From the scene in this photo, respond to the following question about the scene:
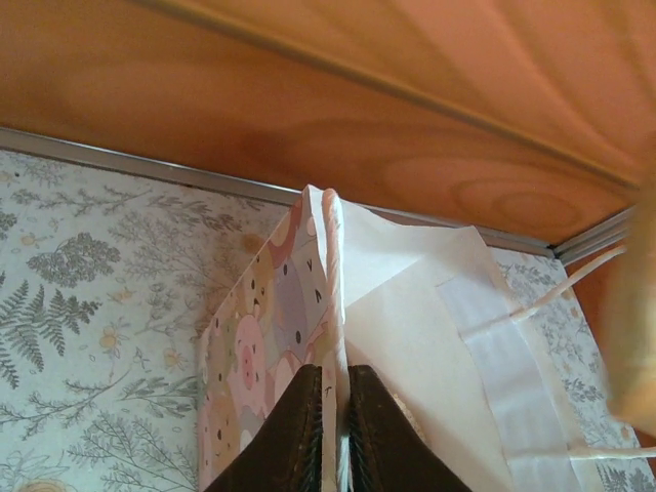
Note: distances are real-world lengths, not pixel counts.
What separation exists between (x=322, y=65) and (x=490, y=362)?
0.328 metres

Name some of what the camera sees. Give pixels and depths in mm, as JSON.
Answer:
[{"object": "white bag", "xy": [410, 339], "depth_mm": 286}]

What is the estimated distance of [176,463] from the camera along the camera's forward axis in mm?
340

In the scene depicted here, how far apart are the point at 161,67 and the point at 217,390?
0.310m

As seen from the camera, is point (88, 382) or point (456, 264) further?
point (88, 382)

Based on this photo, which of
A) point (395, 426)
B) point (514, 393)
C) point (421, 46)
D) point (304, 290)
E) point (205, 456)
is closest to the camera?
point (395, 426)

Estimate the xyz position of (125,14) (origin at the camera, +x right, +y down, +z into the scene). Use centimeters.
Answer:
(-17.7, -20.1, 34.5)

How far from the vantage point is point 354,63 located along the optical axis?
0.419 m

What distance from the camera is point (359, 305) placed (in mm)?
306

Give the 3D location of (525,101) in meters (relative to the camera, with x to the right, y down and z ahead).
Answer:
(0.245, -0.178, 0.494)

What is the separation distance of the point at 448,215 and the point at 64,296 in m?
0.579

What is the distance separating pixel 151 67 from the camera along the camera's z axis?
390 mm

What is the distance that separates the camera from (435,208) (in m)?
0.681

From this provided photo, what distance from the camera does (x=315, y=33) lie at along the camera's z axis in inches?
15.12

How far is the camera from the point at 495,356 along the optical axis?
244 millimetres

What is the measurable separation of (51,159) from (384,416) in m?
0.475

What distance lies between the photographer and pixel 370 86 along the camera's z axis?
1.468 feet

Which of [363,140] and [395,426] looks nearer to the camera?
[395,426]
